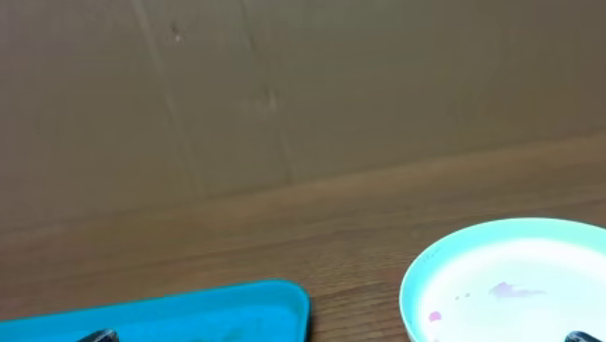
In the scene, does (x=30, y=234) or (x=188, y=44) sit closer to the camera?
(x=188, y=44)

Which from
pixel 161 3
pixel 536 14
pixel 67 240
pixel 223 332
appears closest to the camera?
pixel 223 332

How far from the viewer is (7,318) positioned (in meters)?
0.517

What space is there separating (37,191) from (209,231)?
13.60 inches

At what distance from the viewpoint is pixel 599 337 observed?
0.273 meters

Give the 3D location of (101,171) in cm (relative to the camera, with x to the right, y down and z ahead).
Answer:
(-30.2, 0.2, 71.0)

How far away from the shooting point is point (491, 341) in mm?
294

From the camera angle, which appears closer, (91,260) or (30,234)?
(91,260)

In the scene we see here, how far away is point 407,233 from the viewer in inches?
17.88

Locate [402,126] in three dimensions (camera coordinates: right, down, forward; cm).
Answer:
(13.3, -5.8, 59.6)

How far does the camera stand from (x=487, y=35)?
0.534m

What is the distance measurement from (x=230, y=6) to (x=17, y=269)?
44.9 cm

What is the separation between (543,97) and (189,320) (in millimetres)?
482

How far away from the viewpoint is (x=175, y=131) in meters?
0.661

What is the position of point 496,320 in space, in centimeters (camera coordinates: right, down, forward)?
(13.8, 10.6, 30.9)

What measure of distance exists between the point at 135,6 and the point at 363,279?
453 mm

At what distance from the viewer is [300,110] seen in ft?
2.016

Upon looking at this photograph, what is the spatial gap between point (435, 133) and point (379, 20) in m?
0.162

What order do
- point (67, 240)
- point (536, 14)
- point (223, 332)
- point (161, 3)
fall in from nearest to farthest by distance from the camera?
point (223, 332) → point (536, 14) → point (161, 3) → point (67, 240)

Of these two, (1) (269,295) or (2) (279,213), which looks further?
(2) (279,213)

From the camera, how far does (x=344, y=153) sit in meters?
0.626

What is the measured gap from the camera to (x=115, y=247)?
614 mm

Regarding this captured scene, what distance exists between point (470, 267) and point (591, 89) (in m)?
0.334
